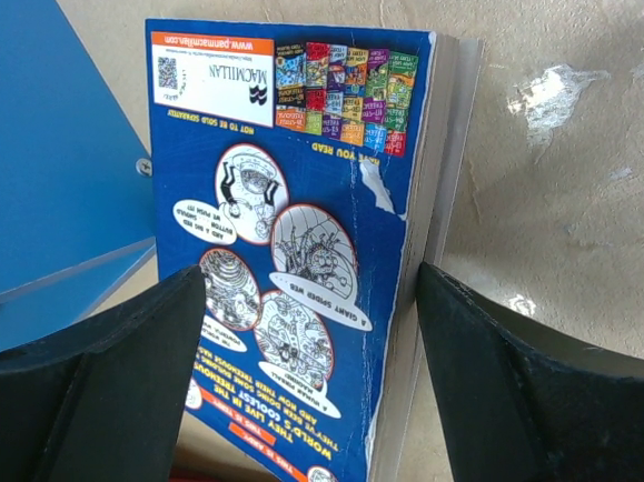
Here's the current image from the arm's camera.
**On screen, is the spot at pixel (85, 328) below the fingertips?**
yes

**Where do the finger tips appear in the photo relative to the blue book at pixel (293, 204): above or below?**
below

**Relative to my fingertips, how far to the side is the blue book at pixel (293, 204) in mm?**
left: 5mm

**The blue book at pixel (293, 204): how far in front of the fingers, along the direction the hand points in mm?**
19mm

